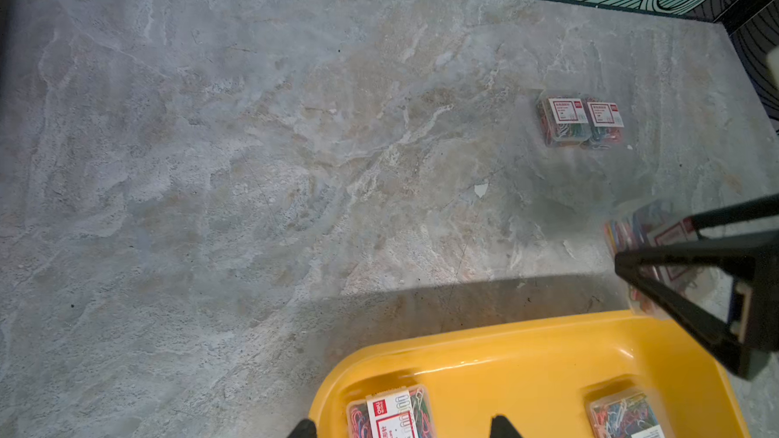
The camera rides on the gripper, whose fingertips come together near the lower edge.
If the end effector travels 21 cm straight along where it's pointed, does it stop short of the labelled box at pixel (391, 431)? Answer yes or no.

no

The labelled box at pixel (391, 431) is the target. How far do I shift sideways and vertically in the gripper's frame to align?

0.9 cm left; 12.8 cm down

